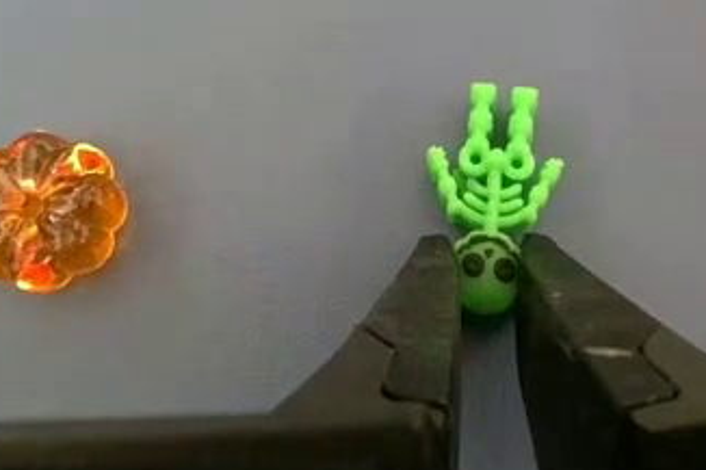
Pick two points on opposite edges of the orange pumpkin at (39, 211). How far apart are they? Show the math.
Actual span ~ 2.1 cm
Edge pixels: (10, 145), (71, 281)
Apparent span = sqrt((71 - 10)**2 + (281 - 145)**2) = 149 px
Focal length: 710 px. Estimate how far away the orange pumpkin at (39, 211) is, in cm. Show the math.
Distance = focal length * actual span / apparent span = 710 * 2.1 / 149 = 10.0 cm
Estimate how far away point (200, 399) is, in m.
0.10
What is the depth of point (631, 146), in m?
0.11
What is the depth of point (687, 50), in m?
0.12
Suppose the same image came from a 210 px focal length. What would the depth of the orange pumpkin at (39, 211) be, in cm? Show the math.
Distance = focal length * actual span / apparent span = 210 * 2.1 / 149 = 3.0 cm
